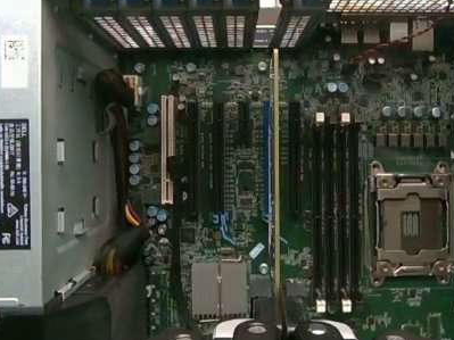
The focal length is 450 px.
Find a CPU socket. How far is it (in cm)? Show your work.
Location: (410, 206)
Edges: (410, 174), (412, 276)
Apparent size = √((412 - 410)² + (276 - 174)²) = 102 px
Actual size ≈ 8.3 cm
Depth = focal length · actual size / apparent size = 450 · 8.3 / 102 = 36.6 cm
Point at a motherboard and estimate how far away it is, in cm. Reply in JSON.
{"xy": [348, 183], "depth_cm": 36.6}
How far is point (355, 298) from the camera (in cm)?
35.9
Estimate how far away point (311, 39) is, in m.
0.37
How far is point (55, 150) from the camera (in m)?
0.24
